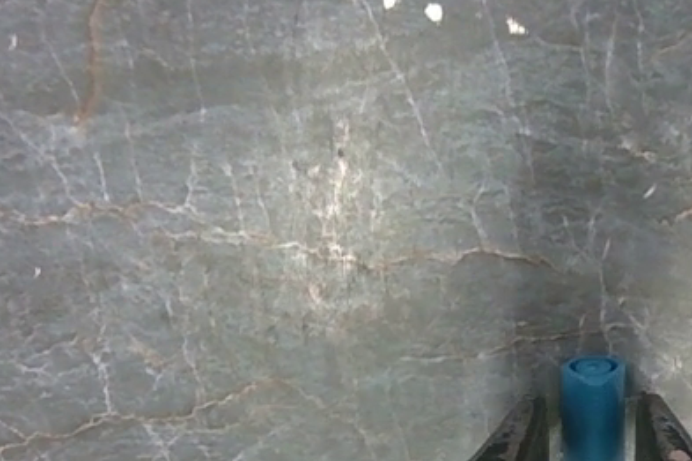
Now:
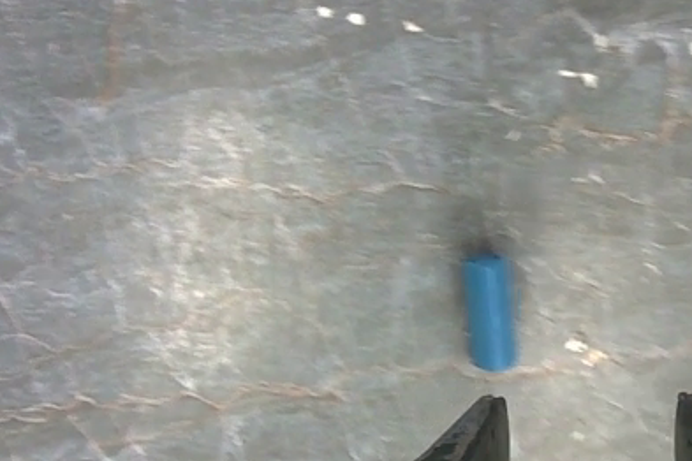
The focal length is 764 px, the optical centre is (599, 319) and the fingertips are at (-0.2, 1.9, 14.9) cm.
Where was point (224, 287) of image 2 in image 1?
[239, 374]
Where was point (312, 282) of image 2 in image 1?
[355, 375]
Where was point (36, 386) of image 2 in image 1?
out of view
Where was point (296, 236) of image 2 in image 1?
[336, 313]
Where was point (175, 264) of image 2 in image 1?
[177, 341]
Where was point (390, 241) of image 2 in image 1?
[462, 328]
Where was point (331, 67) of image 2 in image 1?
[396, 82]
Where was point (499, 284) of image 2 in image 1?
[609, 400]
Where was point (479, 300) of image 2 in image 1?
[580, 420]
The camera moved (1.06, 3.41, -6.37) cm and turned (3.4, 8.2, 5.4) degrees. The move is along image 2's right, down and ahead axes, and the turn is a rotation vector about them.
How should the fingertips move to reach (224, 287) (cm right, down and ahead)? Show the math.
In image 1: (239, 374)
Lens distortion: small
Without the rotation = (239, 374) rotated by (-3.4, -8.2, -5.4) degrees = (101, 469)
Disparity in y = 469 - 287 = 182 px
Pixels from centre = 469 - 319 = 150 px
Depth = (focal length * move down - pixels from centre * move ahead) / disparity = (764 * 3.41 - 150 * (-6.37)) / 182 = (2605.24 - (-955.5)) / 182 = 3560.74 / 182 = 19.6 cm
Right of the camera = (x - centre x) * depth / focal length = (224 - 599) * 19.6 / 764 = -9.6 cm
Down from the camera = (y - centre y) * depth / focal length = (287 - 319) * 19.6 / 764 = -0.8 cm
From the fingertips = (right, down, depth) - fingertips = (-9.6, -0.8, 19.6) - (-0.2, 1.9, 14.9) = (-9.4, -2.7, 4.7) cm
Between the fingers? no
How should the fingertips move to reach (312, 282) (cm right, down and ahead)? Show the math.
In image 1: (355, 375)
Lens distortion: small
Without the rotation = (355, 375) rotated by (-3.4, -8.2, -5.4) degrees = (235, 455)
Disparity in y = 455 - 282 = 173 px
Pixels from centre = 455 - 319 = 136 px
Depth = (focal length * move down - pixels from centre * move ahead) / disparity = (764 * 3.41 - 136 * (-6.37)) / 173 = (2605.24 - (-866.32)) / 173 = 3471.56 / 173 = 20.1 cm
Right of the camera = (x - centre x) * depth / focal length = (312 - 599) * 20.1 / 764 = -7.6 cm
Down from the camera = (y - centre y) * depth / focal length = (282 - 319) * 20.1 / 764 = -1.0 cm
From the fingertips = (right, down, depth) - fingertips = (-7.6, -1.0, 20.1) - (-0.2, 1.9, 14.9) = (-7.4, -2.9, 5.2) cm
Between the fingers? no
